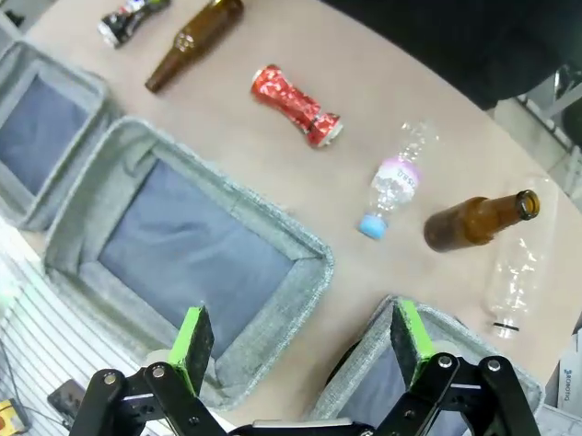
- i need the depth for the red can near column 296, row 106
- I'd say 40.0 centimetres.
- State how much farther from the camera the spot at column 55, row 349 is than the spot at column 347, row 174.
- 7.0 centimetres, approximately.
- Which one is closer up, the Can basket near column 374, row 344 or the spot at column 165, row 11?
- I'd say the Can basket near column 374, row 344.
